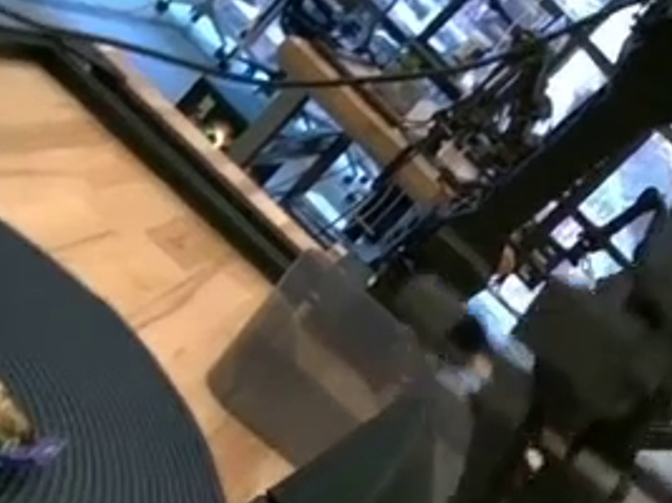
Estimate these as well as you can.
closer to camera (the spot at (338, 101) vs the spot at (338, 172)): the spot at (338, 101)
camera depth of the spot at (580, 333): 300 millimetres
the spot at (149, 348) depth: 534 millimetres
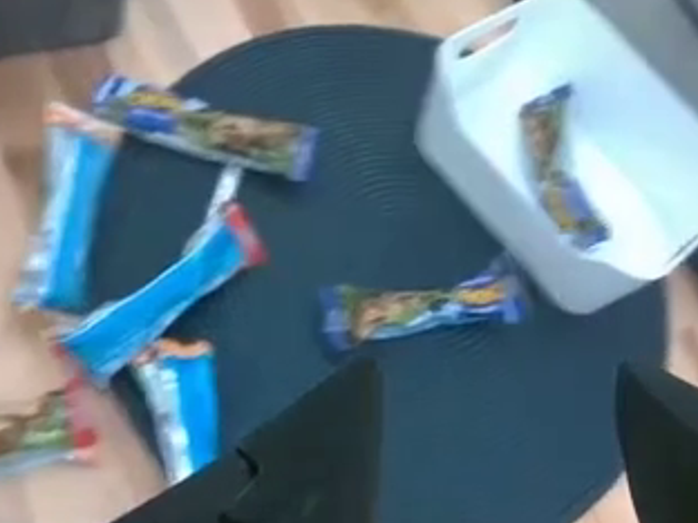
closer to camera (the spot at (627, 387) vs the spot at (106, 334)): the spot at (627, 387)
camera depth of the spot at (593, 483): 428 millimetres
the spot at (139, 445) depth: 391 millimetres
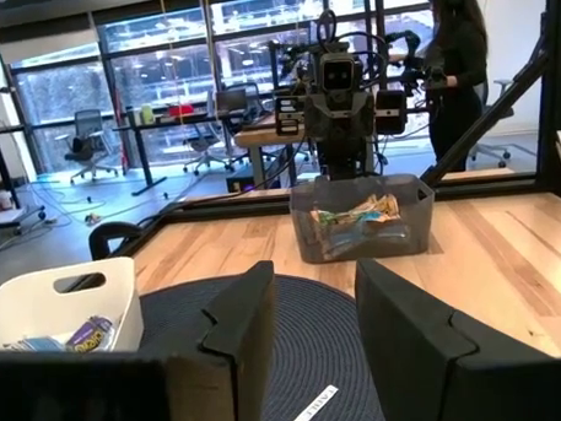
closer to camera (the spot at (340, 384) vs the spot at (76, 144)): the spot at (340, 384)
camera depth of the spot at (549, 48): 642 millimetres
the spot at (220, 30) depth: 4286 millimetres
